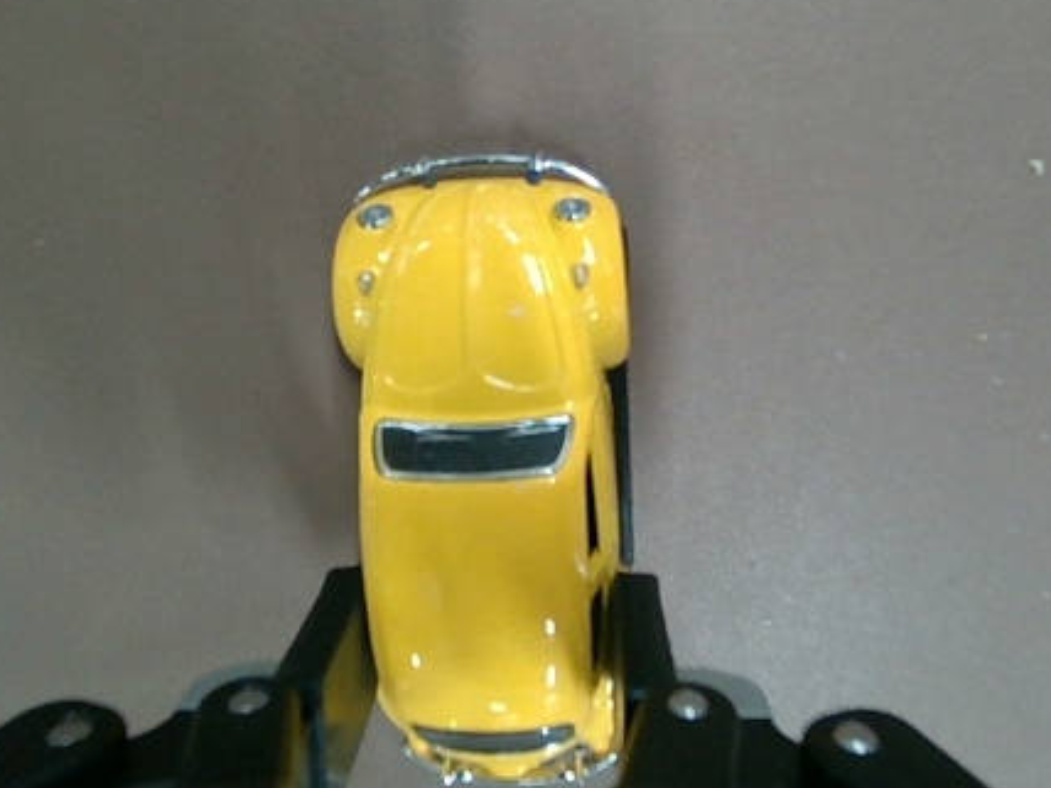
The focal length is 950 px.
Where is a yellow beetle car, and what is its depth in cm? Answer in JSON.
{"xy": [482, 315], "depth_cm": 13.5}
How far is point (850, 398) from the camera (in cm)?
17.1
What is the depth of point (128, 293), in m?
0.162
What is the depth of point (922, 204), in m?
0.166
